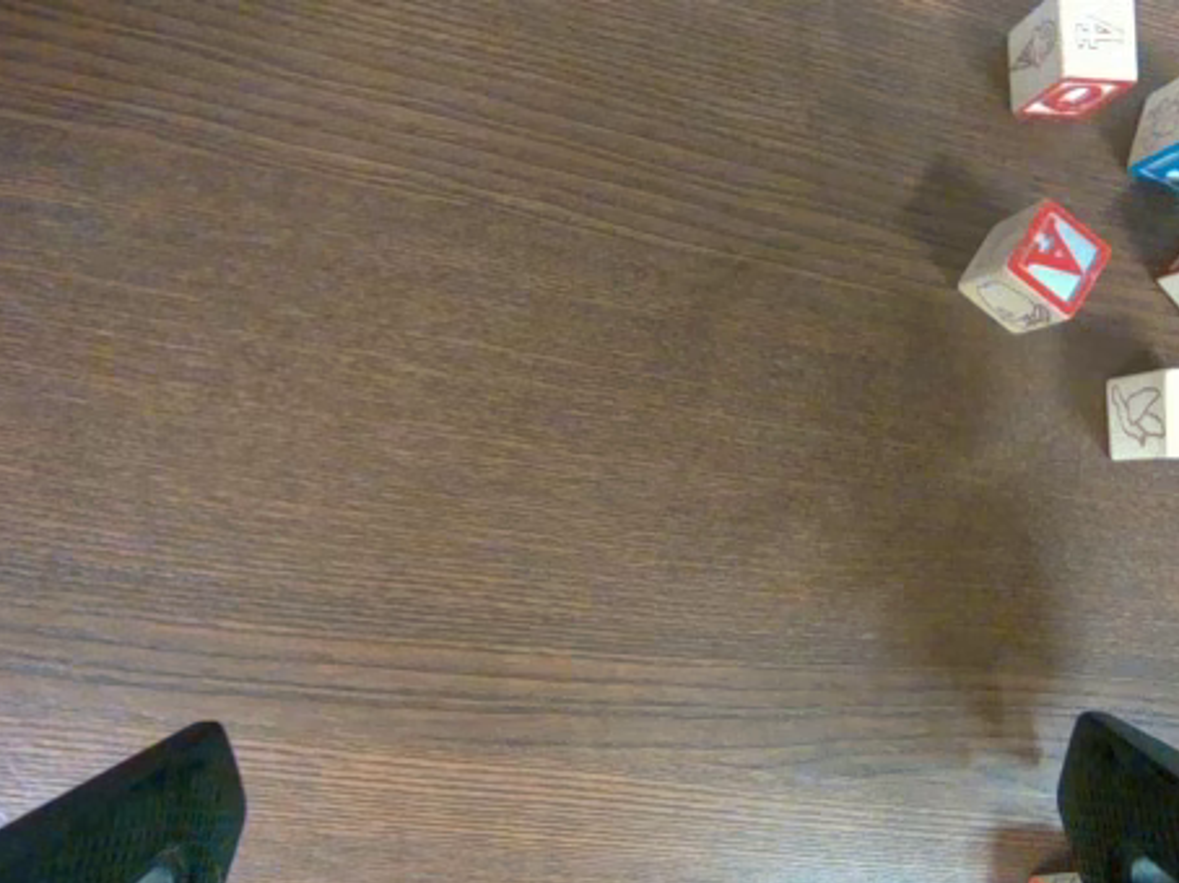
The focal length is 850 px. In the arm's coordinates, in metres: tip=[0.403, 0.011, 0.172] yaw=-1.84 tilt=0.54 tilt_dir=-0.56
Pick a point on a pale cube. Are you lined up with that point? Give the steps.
Pale cube: pixel (1177, 406)
Where the gripper would land: (555, 604)
Offset right in the image ≈ 0.208 m
Offset up in the image ≈ 0.069 m
Image right, in the arm's axes = (cos(yaw), sin(yaw)) = (cos(-1.84), sin(-1.84)) = (-0.266, -0.964)
Image up, in the arm's axes = (-sin(yaw), cos(yaw)) = (0.964, -0.266)
Move = offset right · image right + offset up · image up = 0.208 · (-0.266, -0.964) + 0.069 · (0.964, -0.266) = (0.011, -0.219) m
Goal = tip + move = (0.403, 0.011) + (0.011, -0.219) = (0.414, -0.208) m
Distance to move = √(0.011² + (-0.219)²) = 0.219 m
Lined up (within 0.02 m)? 0.219 ≥ 0.02, so no
